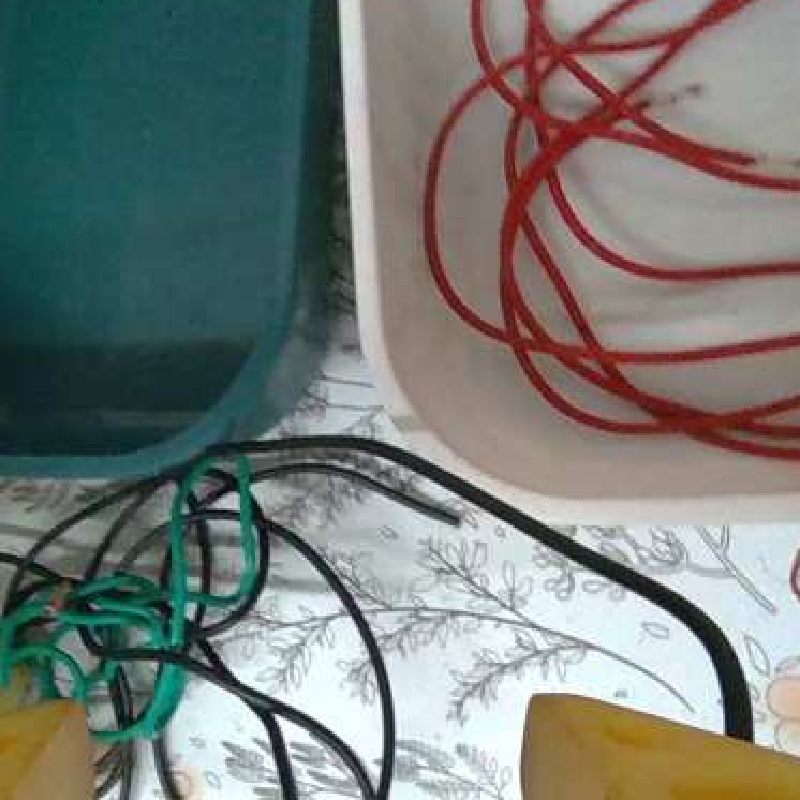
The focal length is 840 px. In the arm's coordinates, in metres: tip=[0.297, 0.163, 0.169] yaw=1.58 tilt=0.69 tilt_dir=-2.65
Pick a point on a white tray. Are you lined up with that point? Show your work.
White tray: pixel (397, 230)
Spot straight below the gripper: (498, 627)
Gap right in the image ≈ -0.011 m
Gap up in the image ≈ 0.098 m
Image right, in the arm's axes = (cos(yaw), sin(yaw)) = (cos(1.58), sin(1.58)) = (-0.009, 1.000)
Image up, in the arm's axes = (-sin(yaw), cos(yaw)) = (-1.000, -0.009)
Move = gap right × image right + gap up × image up = -0.011 × (-0.009, 1.000) + 0.098 × (-1.000, -0.009) = (-0.098, -0.012) m
Target = tip + move = (0.297, 0.163) + (-0.098, -0.012) = (0.199, 0.151) m
Distance to move = √((-0.098)² + (-0.012)²) = 0.099 m
Lined up (within 0.02 m)? 0.099 ≥ 0.02, so no
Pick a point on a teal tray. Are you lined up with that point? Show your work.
Teal tray: pixel (58, 166)
Spot straight below the gripper: (498, 627)
Gap right in the image ≈ -0.145 m
Gap up in the image ≈ 0.160 m
Image right, in the arm's axes = (cos(yaw), sin(yaw)) = (cos(1.58), sin(1.58)) = (-0.009, 1.000)
Image up, in the arm's axes = (-sin(yaw), cos(yaw)) = (-1.000, -0.009)
Move = gap right × image right + gap up × image up = -0.145 × (-0.009, 1.000) + 0.160 × (-1.000, -0.009) = (-0.159, -0.146) m
Target = tip + move = (0.297, 0.163) + (-0.159, -0.146) = (0.138, 0.017) m
Distance to move = √((-0.159)² + (-0.146)²) = 0.216 m
Lined up (within 0.02 m)? 0.216 ≥ 0.02, so no
